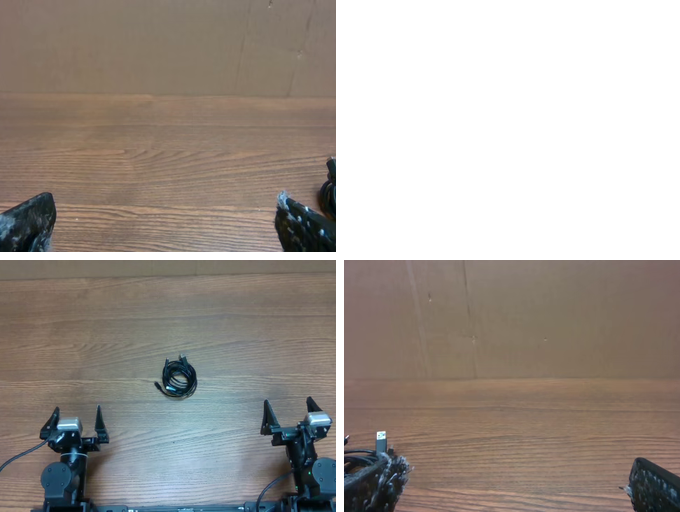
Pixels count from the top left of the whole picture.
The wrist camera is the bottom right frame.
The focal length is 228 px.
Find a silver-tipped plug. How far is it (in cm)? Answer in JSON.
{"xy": [381, 440], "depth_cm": 34.0}
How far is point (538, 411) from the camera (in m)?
0.48
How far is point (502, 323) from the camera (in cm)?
58.5
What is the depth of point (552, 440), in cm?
39.2
